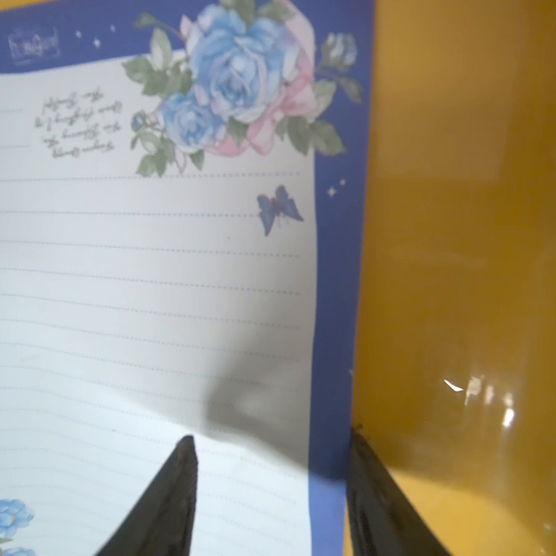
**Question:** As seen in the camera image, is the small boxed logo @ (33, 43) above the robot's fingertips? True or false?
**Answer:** True.

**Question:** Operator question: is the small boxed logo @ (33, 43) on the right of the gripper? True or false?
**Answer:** False

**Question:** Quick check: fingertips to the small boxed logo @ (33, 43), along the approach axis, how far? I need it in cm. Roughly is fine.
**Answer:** 3 centimeters along the approach axis.

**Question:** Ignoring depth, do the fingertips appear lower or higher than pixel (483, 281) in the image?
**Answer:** The fingertips are lower in the image.

